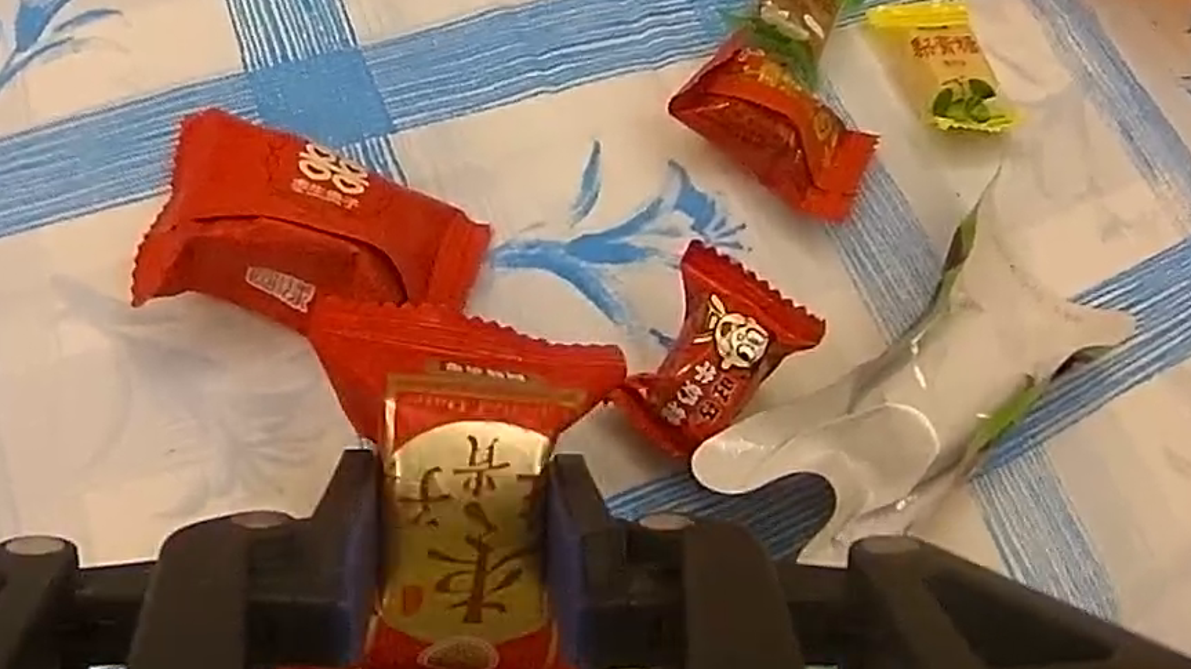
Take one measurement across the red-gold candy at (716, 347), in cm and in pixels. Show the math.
True size ≈ 3.7 cm
Endpoints: (654, 441), (762, 281)
Size in the image = √((762 − 654)² + (441 − 281)²) = 193 px
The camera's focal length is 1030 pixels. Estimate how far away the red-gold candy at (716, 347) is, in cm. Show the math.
Distance = focal length × true size ÷ size in the image = 1030 × 3.7 ÷ 193 = 19.7 cm
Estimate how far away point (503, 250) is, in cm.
21.5
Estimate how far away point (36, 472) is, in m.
0.182
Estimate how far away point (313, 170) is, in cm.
19.2
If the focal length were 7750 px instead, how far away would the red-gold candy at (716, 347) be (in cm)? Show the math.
Distance = focal length × true size ÷ size in the image = 7750 × 3.7 ÷ 193 = 148.6 cm
